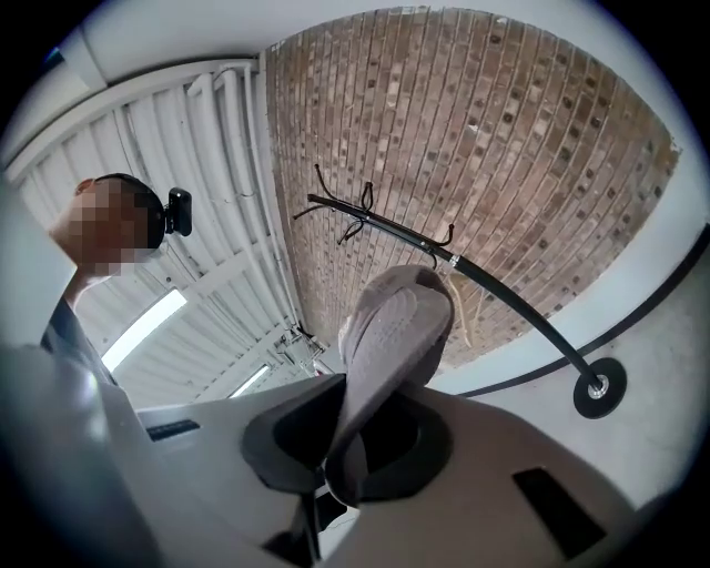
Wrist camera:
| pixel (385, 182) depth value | 0.8 m |
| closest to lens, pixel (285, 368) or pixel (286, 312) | pixel (286, 312) |
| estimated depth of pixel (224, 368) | 2.6 m |
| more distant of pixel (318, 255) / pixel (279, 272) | pixel (279, 272) |
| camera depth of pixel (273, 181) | 1.3 m |
